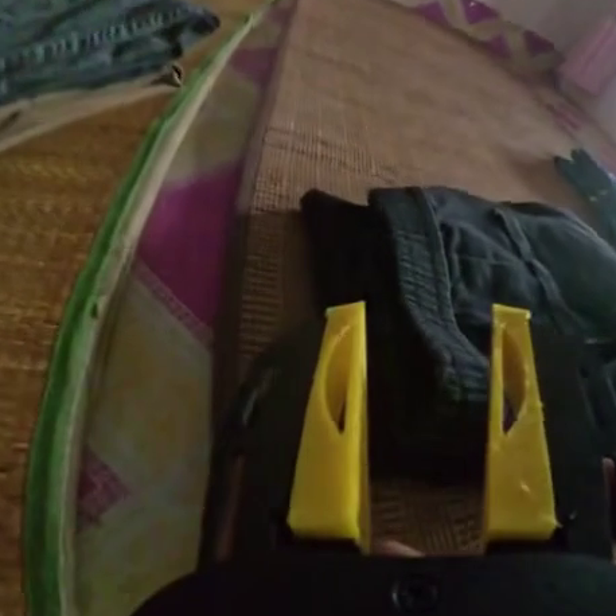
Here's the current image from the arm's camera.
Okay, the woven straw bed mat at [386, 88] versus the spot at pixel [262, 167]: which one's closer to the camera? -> The spot at pixel [262, 167]
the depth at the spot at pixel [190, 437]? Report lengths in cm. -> 26 centimeters
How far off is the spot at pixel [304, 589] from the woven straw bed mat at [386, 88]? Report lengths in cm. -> 86 centimeters
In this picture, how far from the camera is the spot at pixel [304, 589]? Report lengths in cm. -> 5 centimeters
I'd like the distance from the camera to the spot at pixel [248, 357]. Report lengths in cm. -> 29 centimeters
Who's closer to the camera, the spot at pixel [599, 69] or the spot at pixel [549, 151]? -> The spot at pixel [549, 151]
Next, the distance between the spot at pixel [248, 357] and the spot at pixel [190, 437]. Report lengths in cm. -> 7 centimeters
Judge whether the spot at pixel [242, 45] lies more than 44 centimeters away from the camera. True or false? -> True
